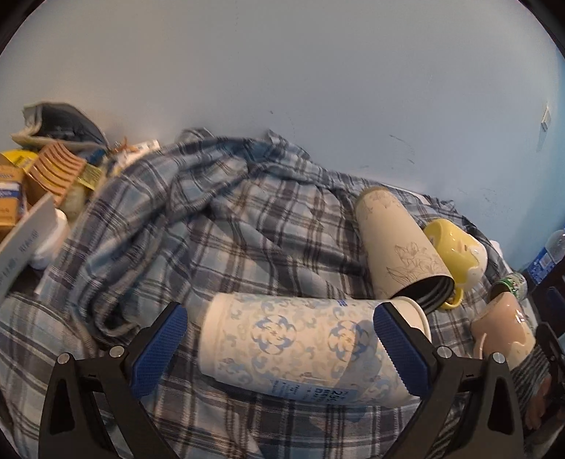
the plaid cloth at <208, 230> distance to camera (millimeters)	243
the point at <279, 93> behind the point at <418, 232> (depth) (millimeters)	119
the point at <228, 359> depth (from camera) (millimeters)	104
distance between the plaid cloth at <208, 230> and the point at <418, 232> (millimeters)	229
how much farther the point at <343, 111> is than the point at <185, 147> (millimeters)	97
the point at <113, 140> z-depth (millimeters)	317
line length the point at <279, 93> to the point at <185, 147> (millimeters)	182
